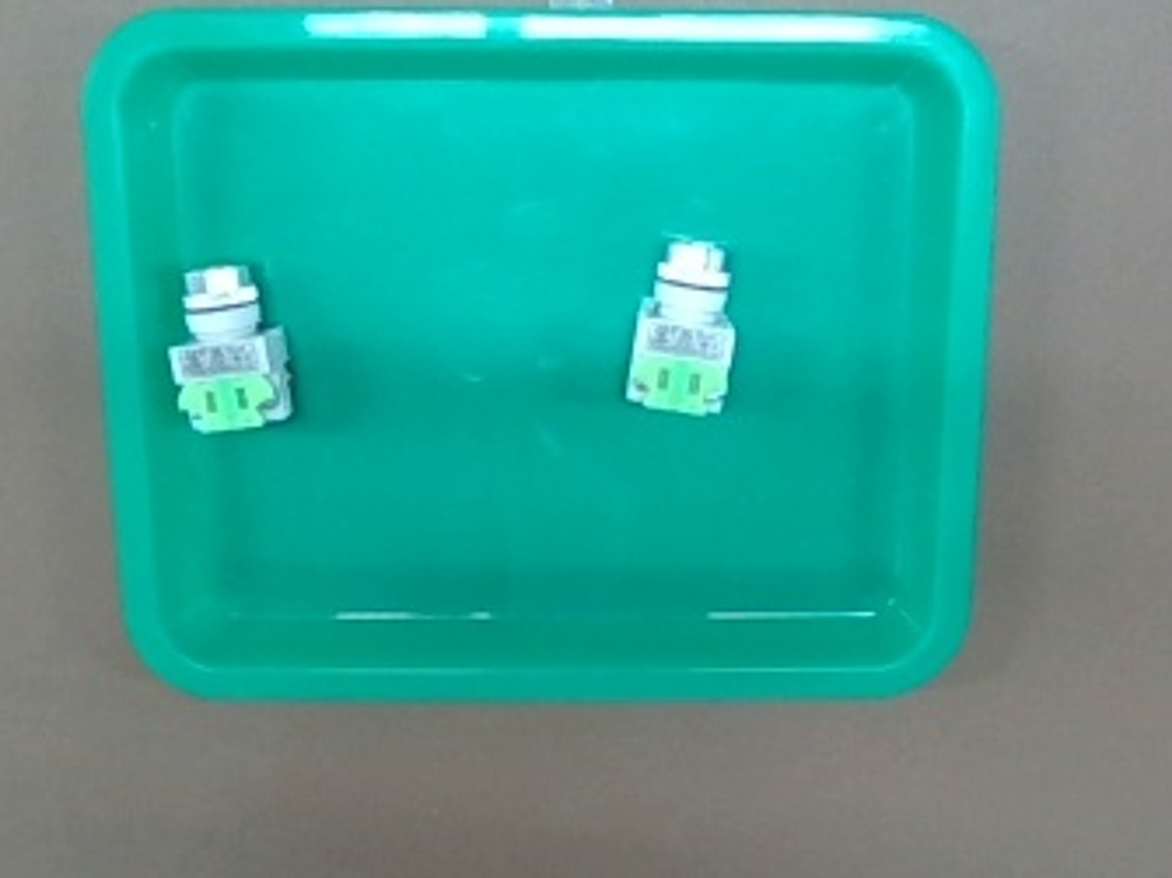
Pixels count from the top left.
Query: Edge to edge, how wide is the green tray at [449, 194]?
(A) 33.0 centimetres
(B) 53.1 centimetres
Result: (A) 33.0 centimetres
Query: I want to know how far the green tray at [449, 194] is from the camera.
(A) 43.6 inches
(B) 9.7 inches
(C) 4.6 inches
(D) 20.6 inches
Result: (D) 20.6 inches
